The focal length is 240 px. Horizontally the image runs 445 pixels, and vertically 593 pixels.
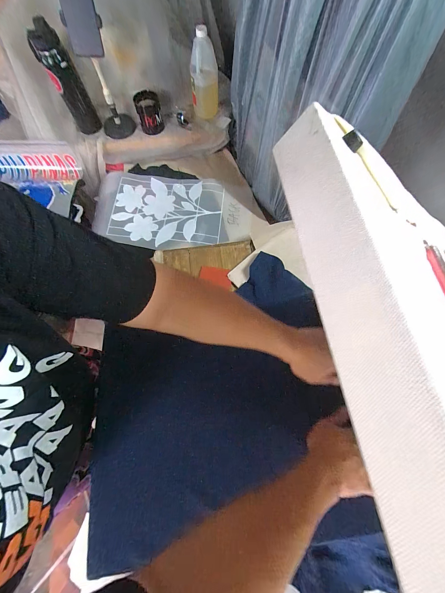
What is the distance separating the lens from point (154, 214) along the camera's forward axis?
87.5 centimetres

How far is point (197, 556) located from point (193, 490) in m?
0.335

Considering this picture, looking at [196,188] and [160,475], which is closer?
[160,475]

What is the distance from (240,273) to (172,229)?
0.326m

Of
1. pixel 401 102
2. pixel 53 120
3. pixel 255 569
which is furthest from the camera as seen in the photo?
pixel 53 120

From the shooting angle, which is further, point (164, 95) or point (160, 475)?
point (164, 95)

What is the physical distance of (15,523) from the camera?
206 mm

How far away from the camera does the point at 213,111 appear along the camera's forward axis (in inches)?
36.72

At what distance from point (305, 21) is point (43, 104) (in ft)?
2.719

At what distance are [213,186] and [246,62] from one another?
35.2 cm

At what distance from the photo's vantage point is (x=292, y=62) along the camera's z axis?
0.489 meters

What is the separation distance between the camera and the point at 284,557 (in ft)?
0.758

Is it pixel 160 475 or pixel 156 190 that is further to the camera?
pixel 156 190

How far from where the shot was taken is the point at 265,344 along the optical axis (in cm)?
38.6

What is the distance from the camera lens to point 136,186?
2.994 ft

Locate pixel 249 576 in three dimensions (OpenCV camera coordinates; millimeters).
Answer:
(24, 248, 216)

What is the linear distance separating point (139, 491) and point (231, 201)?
0.884 meters

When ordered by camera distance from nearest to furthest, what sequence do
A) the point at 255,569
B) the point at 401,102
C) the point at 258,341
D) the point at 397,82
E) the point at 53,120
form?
the point at 255,569 → the point at 258,341 → the point at 397,82 → the point at 401,102 → the point at 53,120

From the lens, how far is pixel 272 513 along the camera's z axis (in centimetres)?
26.5

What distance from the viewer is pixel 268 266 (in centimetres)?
65.7

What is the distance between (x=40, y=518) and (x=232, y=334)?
0.291 m

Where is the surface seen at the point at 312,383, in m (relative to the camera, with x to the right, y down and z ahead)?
(0.162, 0.155, 0.435)

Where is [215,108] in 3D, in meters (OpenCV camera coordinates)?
(-0.026, -0.712, 0.920)
